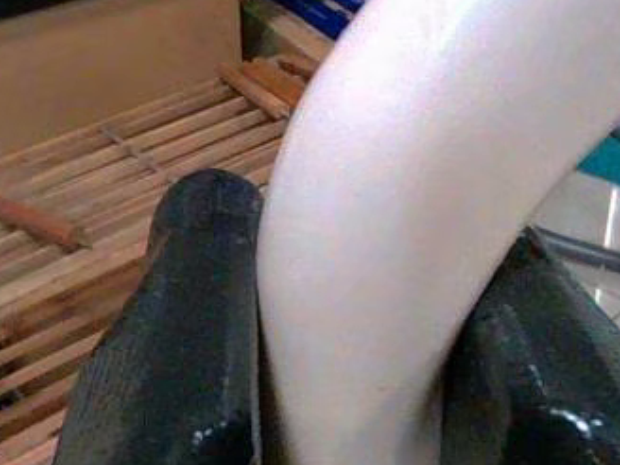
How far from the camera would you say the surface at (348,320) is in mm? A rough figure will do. It's roughly 67 millimetres from the lens.
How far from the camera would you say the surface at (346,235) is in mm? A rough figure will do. It's roughly 64 millimetres from the lens.
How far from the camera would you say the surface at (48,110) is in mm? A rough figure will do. It's roughly 865 millimetres from the lens.
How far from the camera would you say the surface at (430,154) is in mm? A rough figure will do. It's roughly 61 millimetres from the lens.
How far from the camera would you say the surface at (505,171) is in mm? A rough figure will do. It's roughly 62 millimetres from the lens.
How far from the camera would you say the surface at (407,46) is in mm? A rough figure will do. It's roughly 60 millimetres from the lens.
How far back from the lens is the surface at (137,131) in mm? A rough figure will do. It's 864 millimetres away.
